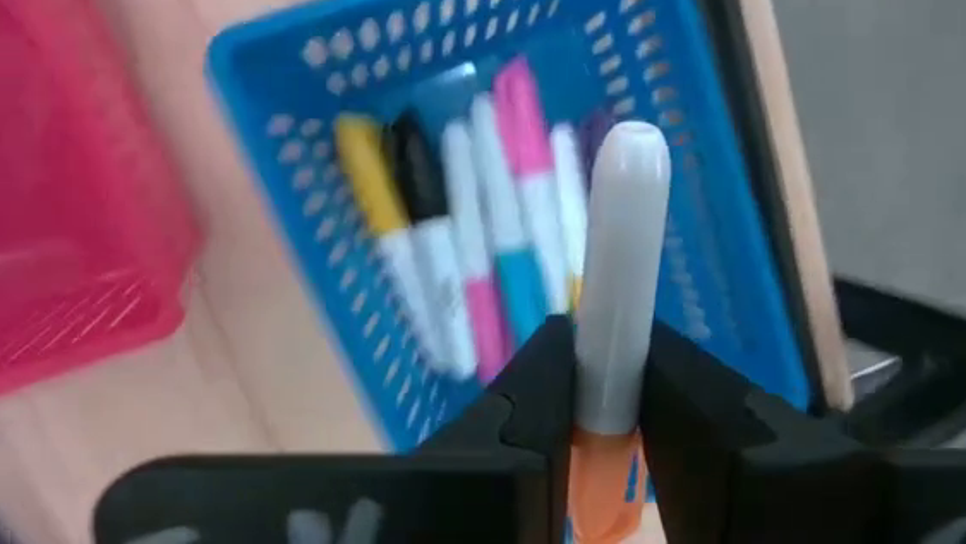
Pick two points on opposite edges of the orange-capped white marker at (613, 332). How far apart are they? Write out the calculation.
Real size ≈ 1.1 cm
Opposite edges: (577, 329), (649, 335)
Apparent size = √((649 - 577)² + (335 - 329)²) = 72 px
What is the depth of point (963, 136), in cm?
129.5
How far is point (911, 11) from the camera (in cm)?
121.2
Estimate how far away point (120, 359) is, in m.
0.173
